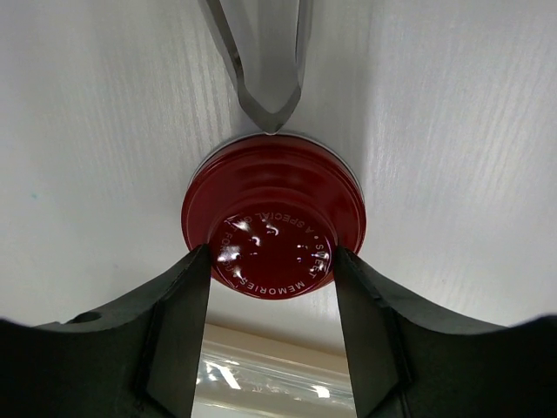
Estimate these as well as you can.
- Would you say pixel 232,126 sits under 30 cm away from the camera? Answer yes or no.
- yes
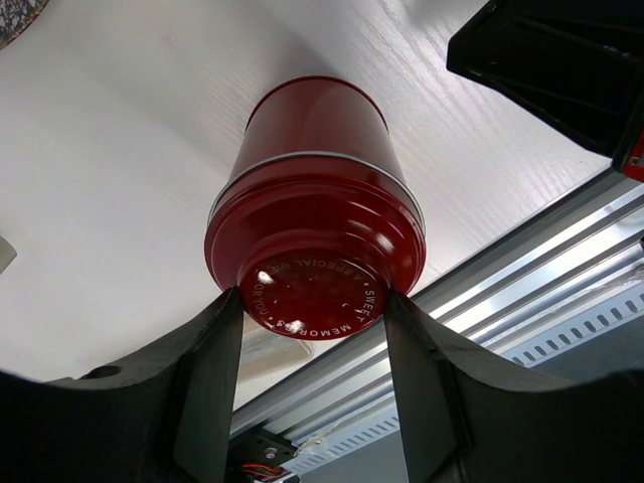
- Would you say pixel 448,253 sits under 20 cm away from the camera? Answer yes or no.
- no
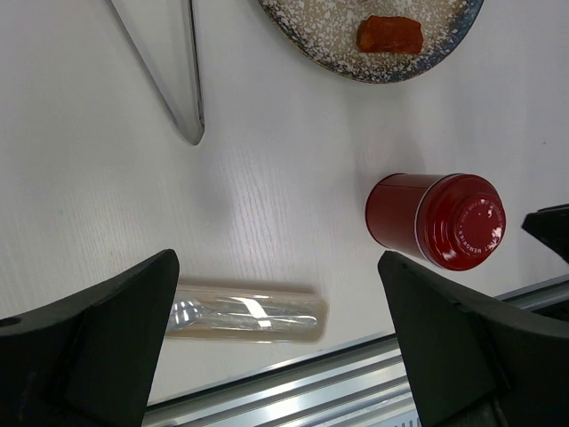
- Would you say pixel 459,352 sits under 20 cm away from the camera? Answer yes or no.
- yes
